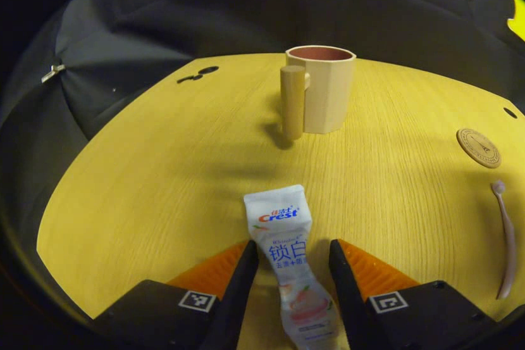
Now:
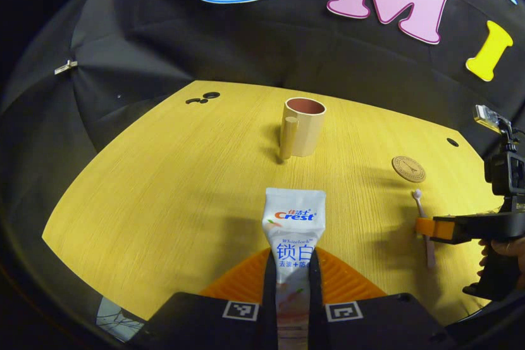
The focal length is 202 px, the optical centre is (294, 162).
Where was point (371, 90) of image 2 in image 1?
[409, 49]
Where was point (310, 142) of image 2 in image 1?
[335, 109]
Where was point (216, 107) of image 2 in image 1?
[210, 82]
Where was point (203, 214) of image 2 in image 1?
[161, 234]
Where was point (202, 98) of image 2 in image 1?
[197, 74]
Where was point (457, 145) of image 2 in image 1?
[515, 116]
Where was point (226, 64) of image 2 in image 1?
[225, 35]
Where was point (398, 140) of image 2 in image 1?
[455, 109]
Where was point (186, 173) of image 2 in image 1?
[152, 171]
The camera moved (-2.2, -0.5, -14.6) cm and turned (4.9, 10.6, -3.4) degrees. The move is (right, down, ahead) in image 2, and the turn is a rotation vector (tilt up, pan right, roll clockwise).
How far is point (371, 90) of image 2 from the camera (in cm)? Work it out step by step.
Same point in image 1: (409, 49)
Lens distortion: too large to triangulate
Estimated depth ≈ 59.6 cm
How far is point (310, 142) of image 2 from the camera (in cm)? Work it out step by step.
Same point in image 1: (335, 109)
Lens distortion: too large to triangulate
Estimated depth ≈ 37.8 cm
